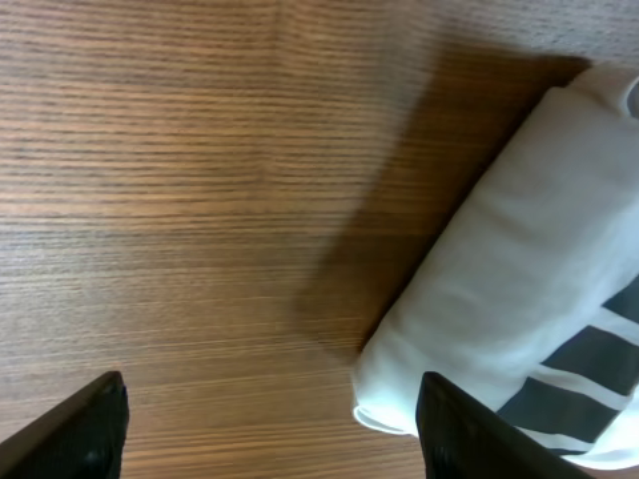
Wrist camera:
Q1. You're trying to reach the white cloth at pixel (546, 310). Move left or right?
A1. right

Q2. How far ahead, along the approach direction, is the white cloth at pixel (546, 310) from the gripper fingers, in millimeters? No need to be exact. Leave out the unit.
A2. 50

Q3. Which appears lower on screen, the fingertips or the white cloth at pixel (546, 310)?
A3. the fingertips

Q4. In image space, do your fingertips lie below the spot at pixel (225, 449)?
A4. no

